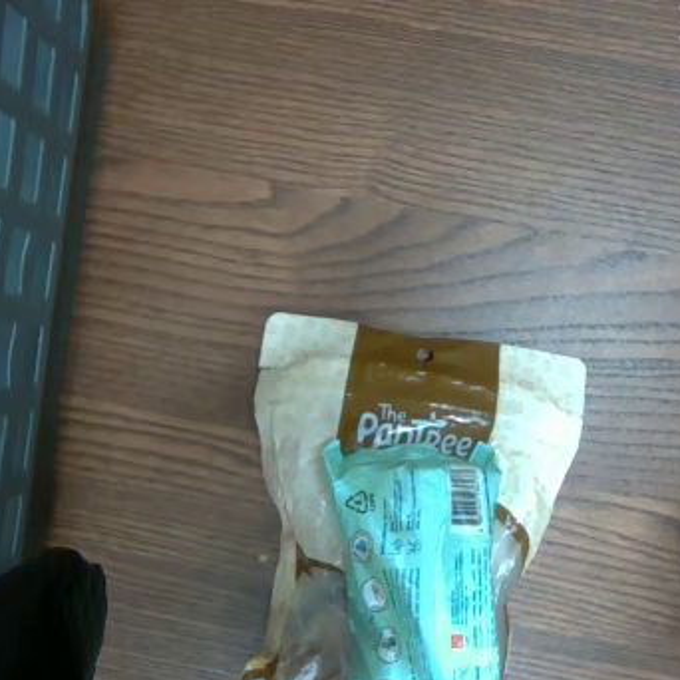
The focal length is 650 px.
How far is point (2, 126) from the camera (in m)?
0.22
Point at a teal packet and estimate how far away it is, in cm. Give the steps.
Location: (414, 496)
Edge pixels: (346, 580), (491, 576)
Size in pixels = sqrt((491 - 346)^2 + (580 - 576)^2) = 145 px
Actual size ≈ 6.0 cm
Distance from the camera = focal length * actual size / size in pixels = 650 * 6.0 / 145 = 26.9 cm
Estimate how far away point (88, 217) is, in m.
0.32
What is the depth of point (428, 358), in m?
0.30
